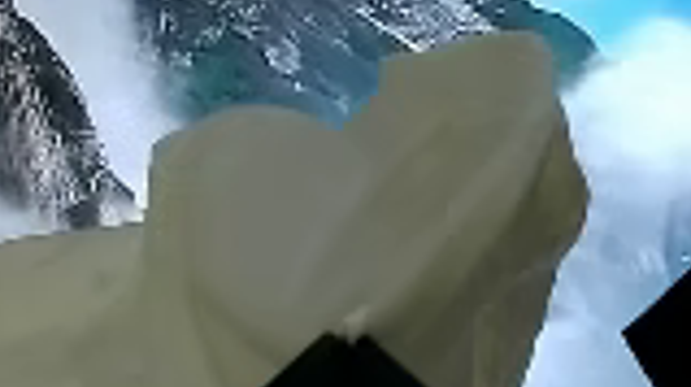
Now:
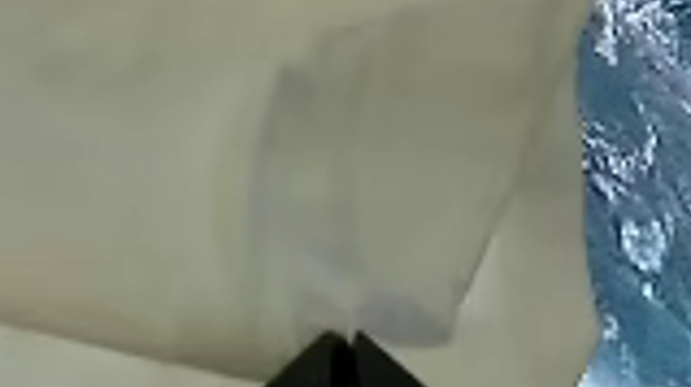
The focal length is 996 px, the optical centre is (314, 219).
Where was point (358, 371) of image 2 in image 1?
on the gripper
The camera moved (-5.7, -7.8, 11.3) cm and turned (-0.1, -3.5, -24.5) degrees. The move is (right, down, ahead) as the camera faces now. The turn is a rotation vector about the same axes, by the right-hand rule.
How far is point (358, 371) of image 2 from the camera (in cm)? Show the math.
Same point in image 1: it moves with the camera, so can't triangulate
Estimated depth ≈ 14.8 cm
